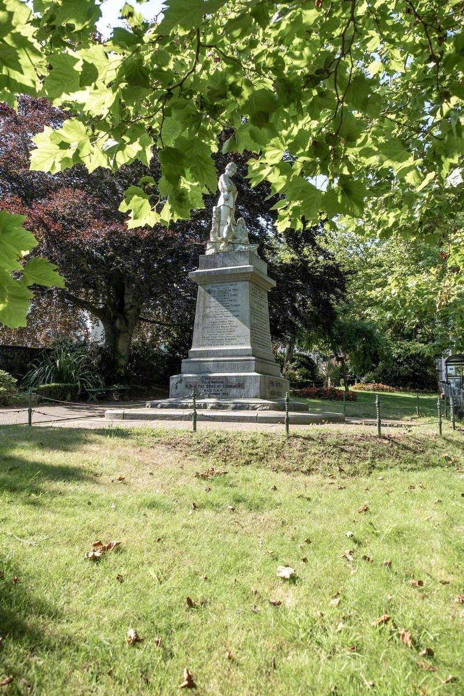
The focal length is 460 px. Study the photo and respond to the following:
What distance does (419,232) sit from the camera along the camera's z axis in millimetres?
6520

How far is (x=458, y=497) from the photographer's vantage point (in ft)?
17.9

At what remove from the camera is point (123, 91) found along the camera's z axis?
2393 mm

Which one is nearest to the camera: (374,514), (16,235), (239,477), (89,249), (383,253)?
(16,235)

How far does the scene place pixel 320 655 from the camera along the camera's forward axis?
2.49 metres

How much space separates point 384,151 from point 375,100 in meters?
0.52

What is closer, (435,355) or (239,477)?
(239,477)

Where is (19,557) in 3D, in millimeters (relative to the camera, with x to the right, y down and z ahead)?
(-1534, 1513, 3297)

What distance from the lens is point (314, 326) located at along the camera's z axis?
21625mm

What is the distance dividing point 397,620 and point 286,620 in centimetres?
69

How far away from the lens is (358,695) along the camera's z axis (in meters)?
2.18

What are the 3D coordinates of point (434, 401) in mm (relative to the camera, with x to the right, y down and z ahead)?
(9606, 2542, 21656)

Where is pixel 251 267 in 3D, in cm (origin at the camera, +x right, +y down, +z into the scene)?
(52, -216, 1218)

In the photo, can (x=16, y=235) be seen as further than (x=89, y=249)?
No

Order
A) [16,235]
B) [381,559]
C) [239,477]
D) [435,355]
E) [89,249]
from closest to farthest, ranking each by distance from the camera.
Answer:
1. [16,235]
2. [381,559]
3. [239,477]
4. [89,249]
5. [435,355]

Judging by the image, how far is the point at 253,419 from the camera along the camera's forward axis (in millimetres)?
9250

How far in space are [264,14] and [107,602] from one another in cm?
351

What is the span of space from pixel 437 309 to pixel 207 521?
9.51 metres

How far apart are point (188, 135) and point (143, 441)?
5.76 meters

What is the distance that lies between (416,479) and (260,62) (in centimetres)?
538

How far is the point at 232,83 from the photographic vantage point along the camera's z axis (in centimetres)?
274

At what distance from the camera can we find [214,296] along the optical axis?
1260 cm

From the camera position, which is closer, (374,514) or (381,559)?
(381,559)
